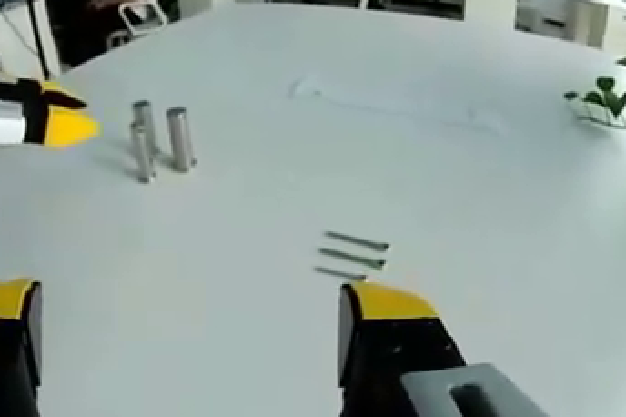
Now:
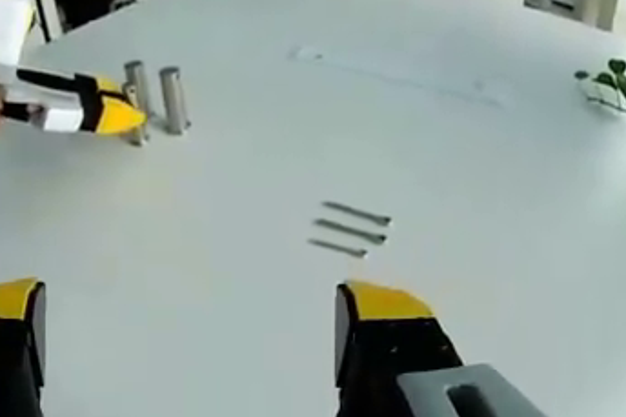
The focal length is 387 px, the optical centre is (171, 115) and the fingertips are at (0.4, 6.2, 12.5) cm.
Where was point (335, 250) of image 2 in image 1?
[335, 275]
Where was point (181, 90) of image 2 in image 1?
[187, 129]
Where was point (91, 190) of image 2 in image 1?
[99, 222]
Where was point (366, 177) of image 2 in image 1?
[364, 207]
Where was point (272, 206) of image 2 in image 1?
[274, 237]
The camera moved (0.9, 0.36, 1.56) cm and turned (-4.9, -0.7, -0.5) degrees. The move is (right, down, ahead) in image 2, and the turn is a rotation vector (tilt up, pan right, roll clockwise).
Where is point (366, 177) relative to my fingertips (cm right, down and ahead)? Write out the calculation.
Match in image 1: (364, 207)
Lens distortion: too large to triangulate
Depth ≈ 28.3 cm
Right of the camera ≈ 15.8 cm
Down from the camera ≈ 5.0 cm
From the fingertips = (right, down, depth) - fingertips = (15.8, 5.0, 28.3) - (0.4, 6.2, 12.5) = (15.4, -1.2, 15.8) cm
If I closed now, would that point be between the fingertips? no
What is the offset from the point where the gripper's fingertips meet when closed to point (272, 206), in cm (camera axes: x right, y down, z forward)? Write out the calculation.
Match in image 1: (274, 237)
Lens distortion: small
Corrected for the turn = (274, 237) rotated by (4.9, 0.7, 0.5) degrees = (276, 203)
Parallax in x = 276 - 272 = 4 px, too small to triangulate
Depth ≈ 27.6 cm
Right of the camera ≈ 7.5 cm
Down from the camera ≈ 6.8 cm
From the fingertips = (right, down, depth) - fingertips = (7.5, 6.8, 27.6) - (0.4, 6.2, 12.5) = (7.1, 0.6, 15.1) cm
If I closed now, would that point be between the fingertips? no
